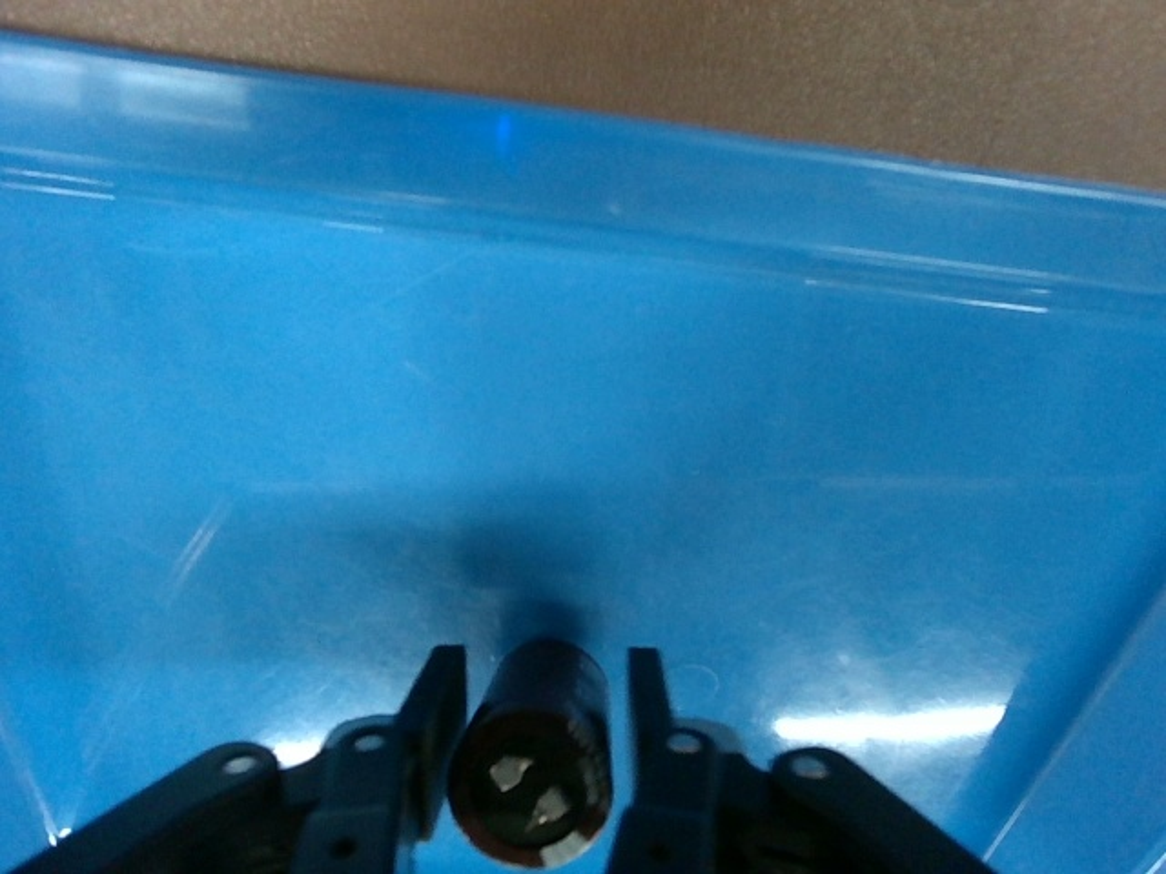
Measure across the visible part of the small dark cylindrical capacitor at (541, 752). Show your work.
Physical size ~ 2.9 cm
Edges: (456, 752), (609, 752)
Size in pixels = 609 - 456 = 153 px
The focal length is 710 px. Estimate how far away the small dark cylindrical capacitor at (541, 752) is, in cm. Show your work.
Distance = focal length * physical size / size in pixels = 710 * 2.9 / 153 = 13.5 cm
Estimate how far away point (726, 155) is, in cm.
12.2
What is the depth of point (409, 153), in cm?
11.9
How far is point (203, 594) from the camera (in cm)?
16.2
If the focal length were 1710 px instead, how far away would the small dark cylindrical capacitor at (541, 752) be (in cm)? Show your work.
Distance = focal length * physical size / size in pixels = 1710 * 2.9 / 153 = 32.4 cm
